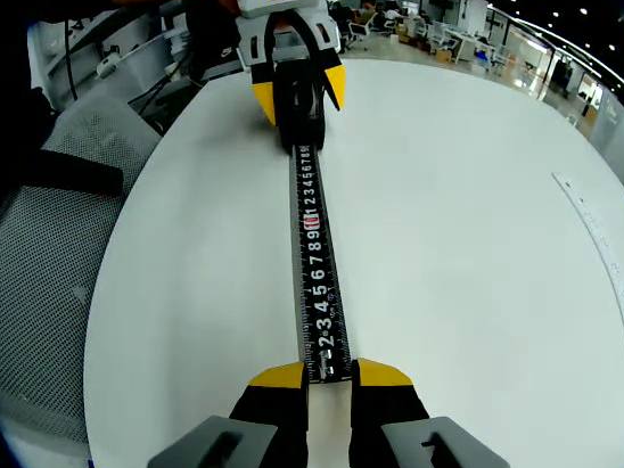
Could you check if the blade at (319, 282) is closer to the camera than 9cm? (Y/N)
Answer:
N
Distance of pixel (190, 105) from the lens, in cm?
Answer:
37.7cm
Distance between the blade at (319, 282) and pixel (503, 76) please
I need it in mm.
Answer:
5189mm
